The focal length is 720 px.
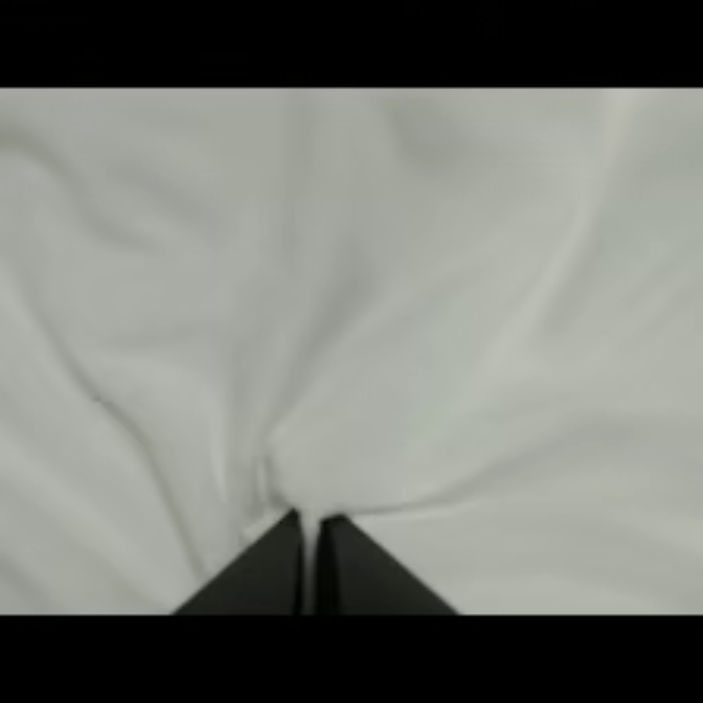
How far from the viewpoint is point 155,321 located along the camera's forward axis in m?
0.258

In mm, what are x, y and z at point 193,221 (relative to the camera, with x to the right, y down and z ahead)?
(-38, -58, 246)

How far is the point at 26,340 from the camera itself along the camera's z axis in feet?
0.864

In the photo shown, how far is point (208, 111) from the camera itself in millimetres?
235

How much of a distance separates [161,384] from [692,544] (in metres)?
0.197

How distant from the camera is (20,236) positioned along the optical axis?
254 mm

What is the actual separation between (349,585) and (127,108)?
17.5cm

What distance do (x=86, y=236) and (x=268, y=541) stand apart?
0.459ft

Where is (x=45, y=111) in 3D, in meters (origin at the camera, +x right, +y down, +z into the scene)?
(-0.087, -0.094, 0.242)

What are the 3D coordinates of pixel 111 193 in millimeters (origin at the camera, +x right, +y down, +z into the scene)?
(-66, -68, 246)

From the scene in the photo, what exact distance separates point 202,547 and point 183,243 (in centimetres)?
11.5

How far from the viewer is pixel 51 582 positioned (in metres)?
0.293

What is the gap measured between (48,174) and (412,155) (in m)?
0.124

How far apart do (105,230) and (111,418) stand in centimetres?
6.8

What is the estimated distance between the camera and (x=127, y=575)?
0.947 feet

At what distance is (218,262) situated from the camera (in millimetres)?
249

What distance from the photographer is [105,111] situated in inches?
9.43

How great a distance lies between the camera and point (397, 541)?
0.879ft
